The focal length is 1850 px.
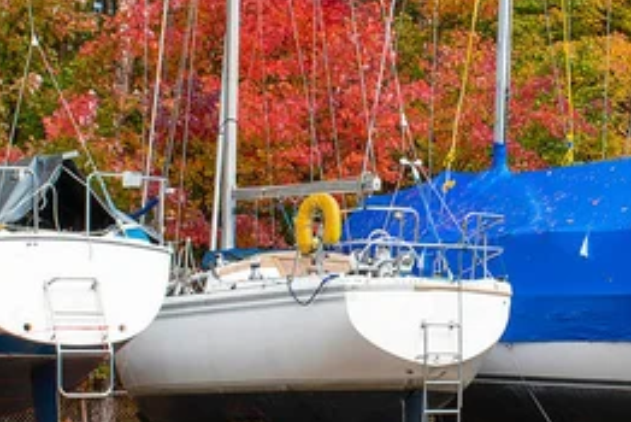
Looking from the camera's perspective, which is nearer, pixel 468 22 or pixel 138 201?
pixel 138 201

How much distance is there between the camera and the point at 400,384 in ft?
49.8

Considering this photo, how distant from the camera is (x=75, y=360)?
1382 centimetres

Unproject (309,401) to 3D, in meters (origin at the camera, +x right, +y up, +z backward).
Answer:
(-0.05, -1.58, -15.47)

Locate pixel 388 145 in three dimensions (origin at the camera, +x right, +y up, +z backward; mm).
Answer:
(916, 812, -23134)

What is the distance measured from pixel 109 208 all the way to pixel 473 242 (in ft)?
14.9

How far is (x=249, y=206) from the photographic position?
2338 cm

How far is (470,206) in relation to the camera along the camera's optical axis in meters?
18.6

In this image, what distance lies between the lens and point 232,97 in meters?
18.2

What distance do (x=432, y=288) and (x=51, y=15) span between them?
13.0 meters

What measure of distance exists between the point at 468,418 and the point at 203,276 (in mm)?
3196

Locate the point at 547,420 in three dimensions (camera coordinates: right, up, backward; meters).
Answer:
(2.18, -1.97, -17.30)

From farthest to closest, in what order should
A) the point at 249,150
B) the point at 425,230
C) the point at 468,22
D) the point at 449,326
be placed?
the point at 468,22 > the point at 249,150 > the point at 425,230 > the point at 449,326

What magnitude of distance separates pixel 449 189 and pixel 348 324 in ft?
15.4

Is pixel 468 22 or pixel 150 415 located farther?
pixel 468 22

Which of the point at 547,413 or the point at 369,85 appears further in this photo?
the point at 369,85

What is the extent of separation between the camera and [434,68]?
2487 cm

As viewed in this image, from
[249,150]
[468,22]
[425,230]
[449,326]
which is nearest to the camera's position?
[449,326]

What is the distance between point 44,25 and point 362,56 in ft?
18.5

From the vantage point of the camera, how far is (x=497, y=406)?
1769 cm

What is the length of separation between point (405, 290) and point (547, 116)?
11935 millimetres

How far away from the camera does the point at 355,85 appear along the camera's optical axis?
23330 mm

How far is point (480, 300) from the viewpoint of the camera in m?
15.1
